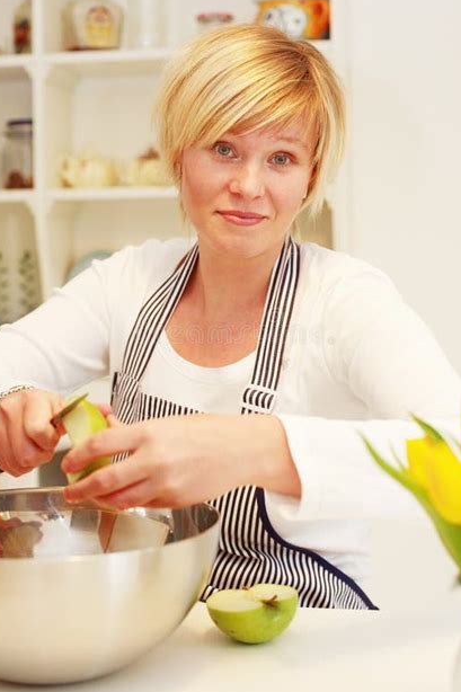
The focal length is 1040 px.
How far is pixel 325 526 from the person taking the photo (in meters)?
1.36

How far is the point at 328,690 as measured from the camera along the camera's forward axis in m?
0.88

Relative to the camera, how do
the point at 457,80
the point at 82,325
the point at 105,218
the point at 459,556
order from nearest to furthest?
the point at 459,556 < the point at 82,325 < the point at 457,80 < the point at 105,218

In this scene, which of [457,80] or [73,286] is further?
[457,80]

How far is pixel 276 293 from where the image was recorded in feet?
4.86

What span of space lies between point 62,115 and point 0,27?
417mm

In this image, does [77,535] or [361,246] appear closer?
[77,535]

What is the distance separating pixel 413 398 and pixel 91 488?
452mm

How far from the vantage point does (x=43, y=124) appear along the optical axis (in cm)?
302

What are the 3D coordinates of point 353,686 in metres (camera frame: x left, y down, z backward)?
(-0.10, 0.29, -0.89)

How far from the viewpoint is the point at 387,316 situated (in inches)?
52.6

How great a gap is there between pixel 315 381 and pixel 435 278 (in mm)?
1412

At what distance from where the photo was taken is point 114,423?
1.12 meters

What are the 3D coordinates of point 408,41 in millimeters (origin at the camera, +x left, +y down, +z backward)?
(-476, -815, -2752)

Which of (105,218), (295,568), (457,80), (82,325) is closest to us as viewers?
(295,568)

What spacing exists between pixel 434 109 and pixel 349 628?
6.51ft

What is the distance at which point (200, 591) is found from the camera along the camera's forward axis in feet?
3.16

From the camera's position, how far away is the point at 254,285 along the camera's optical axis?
60.6 inches

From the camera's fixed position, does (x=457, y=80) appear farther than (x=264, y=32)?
Yes

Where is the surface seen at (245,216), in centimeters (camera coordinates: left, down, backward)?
(-2, -18, -144)

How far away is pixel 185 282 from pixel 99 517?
1.85 feet

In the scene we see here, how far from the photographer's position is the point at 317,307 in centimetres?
144

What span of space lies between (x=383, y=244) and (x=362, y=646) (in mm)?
1902
